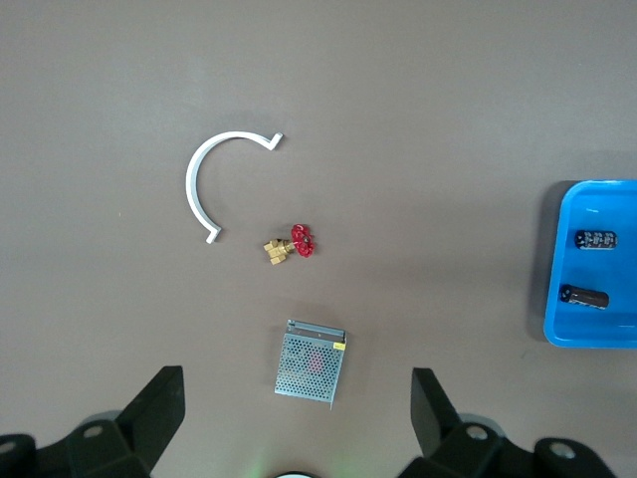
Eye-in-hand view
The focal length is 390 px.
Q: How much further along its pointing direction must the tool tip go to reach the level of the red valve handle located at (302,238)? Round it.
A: Looks like 42 centimetres.
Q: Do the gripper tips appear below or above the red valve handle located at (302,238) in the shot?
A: The gripper tips appear below the red valve handle located at (302,238) in the shot.
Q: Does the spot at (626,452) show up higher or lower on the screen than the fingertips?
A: In the picture, the spot at (626,452) appears lower than the fingertips.
